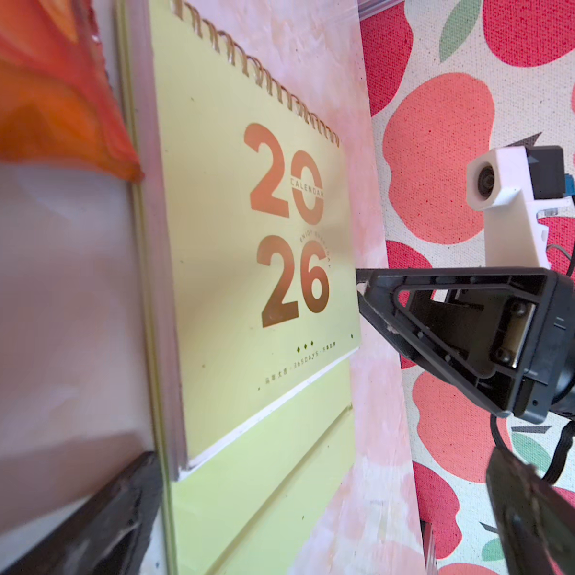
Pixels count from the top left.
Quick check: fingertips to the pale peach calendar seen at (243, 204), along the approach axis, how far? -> Roughly 0.056 m.
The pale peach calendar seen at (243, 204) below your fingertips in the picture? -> No.
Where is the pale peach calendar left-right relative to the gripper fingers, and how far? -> Left: 0.028 m.
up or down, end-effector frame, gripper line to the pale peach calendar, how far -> Up: 0.058 m.
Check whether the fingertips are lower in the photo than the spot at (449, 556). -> No.
